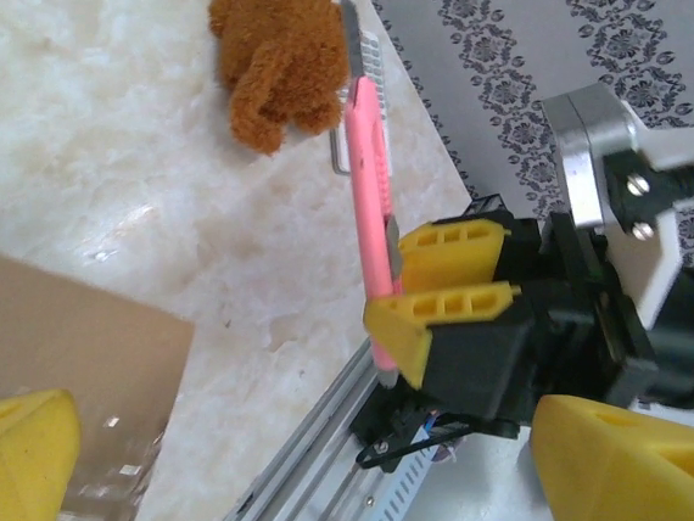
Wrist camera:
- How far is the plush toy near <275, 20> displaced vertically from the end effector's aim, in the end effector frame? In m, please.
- Up 0.065 meters.
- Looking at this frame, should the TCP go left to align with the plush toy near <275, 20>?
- Yes.
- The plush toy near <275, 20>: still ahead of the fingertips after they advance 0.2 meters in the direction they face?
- Yes.
